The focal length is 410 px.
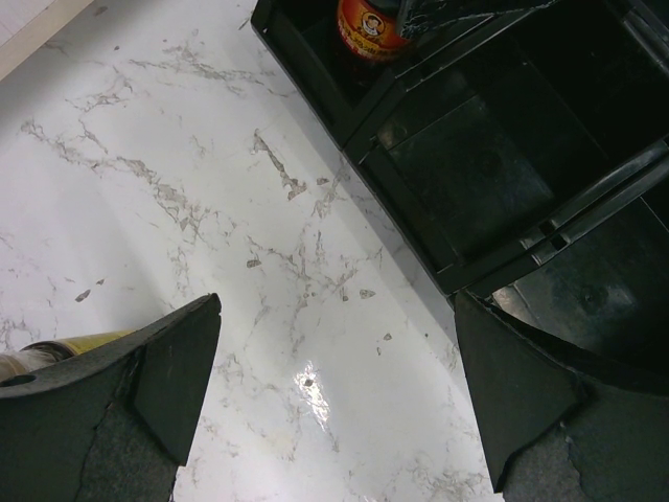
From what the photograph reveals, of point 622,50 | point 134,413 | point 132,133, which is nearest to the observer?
point 134,413

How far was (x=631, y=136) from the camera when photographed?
0.910 feet

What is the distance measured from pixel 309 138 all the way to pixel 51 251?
0.696 feet

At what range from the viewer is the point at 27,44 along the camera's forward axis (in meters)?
0.267

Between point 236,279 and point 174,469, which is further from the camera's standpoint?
point 236,279

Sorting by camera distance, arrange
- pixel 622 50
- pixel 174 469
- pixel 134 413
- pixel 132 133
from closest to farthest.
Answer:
pixel 134 413 < pixel 174 469 < pixel 622 50 < pixel 132 133

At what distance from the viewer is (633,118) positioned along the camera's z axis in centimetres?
26.8

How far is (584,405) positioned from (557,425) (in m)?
0.011

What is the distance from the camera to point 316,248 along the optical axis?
11.84 inches

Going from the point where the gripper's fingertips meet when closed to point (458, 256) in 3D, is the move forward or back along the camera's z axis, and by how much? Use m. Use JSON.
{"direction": "forward", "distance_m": 0.103}

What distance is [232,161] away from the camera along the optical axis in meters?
0.313

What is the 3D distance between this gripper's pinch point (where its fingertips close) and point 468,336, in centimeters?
4.7

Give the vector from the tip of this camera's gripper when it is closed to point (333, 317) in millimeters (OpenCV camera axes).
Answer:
(-3, 28, 143)

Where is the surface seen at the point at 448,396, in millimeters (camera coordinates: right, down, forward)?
(75, 100, 283)

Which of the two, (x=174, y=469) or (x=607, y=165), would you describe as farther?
(x=607, y=165)

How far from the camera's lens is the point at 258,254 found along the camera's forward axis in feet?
0.987

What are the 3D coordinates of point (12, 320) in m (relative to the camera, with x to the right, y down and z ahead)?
(-0.241, 0.050, 0.297)

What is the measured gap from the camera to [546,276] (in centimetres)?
29.2

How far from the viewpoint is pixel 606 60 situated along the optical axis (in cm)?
25.9

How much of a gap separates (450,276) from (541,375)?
0.173 m

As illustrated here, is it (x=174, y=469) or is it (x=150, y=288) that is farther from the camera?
(x=150, y=288)

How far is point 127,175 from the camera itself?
31.3cm

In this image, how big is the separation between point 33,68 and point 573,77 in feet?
1.371

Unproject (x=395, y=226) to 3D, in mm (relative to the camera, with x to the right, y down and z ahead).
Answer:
(37, -17, 277)

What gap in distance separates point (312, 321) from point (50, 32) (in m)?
0.263

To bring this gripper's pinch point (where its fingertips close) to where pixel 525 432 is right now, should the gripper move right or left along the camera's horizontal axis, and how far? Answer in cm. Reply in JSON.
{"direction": "right", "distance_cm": 4.4}
